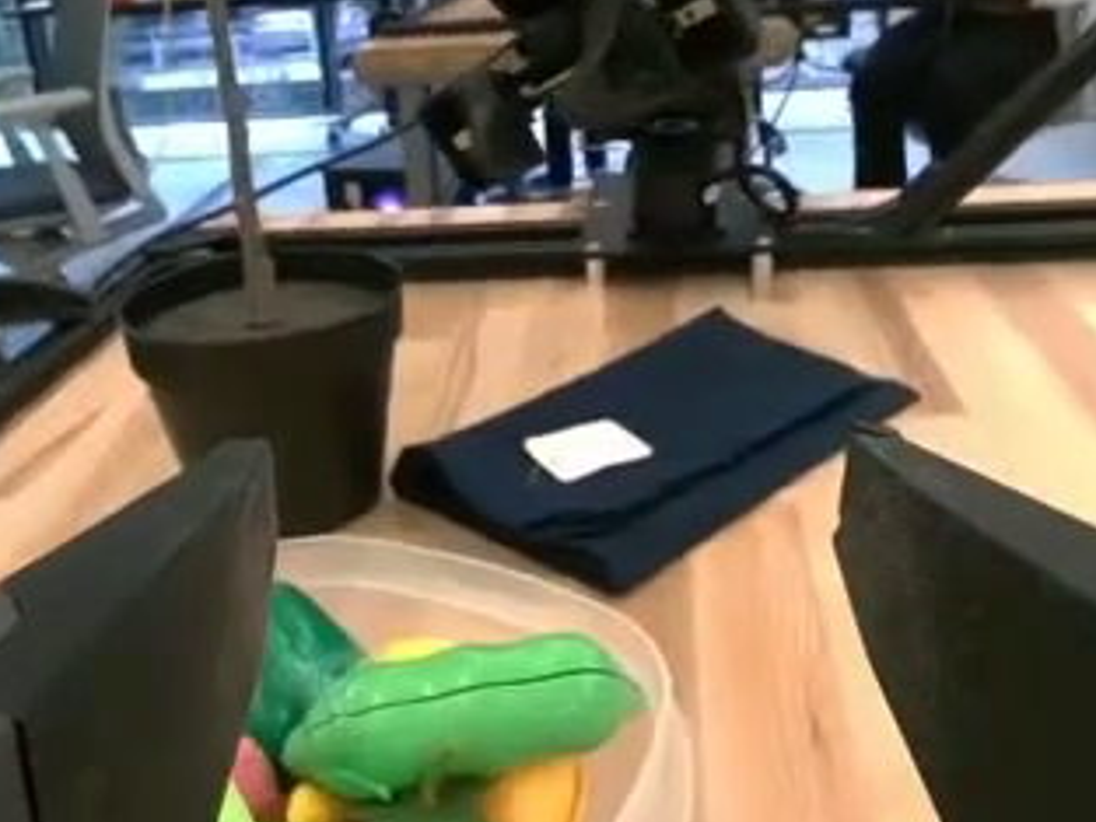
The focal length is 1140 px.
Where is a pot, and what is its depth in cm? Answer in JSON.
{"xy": [264, 369], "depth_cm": 43.2}
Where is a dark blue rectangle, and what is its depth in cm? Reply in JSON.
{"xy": [712, 400], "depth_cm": 54.9}
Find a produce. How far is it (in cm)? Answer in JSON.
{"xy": [467, 697], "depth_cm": 28.0}
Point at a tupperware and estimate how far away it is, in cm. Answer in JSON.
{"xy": [663, 715], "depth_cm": 28.2}
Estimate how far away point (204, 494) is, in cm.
9.2
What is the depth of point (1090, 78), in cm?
68.3
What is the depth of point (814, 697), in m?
0.359
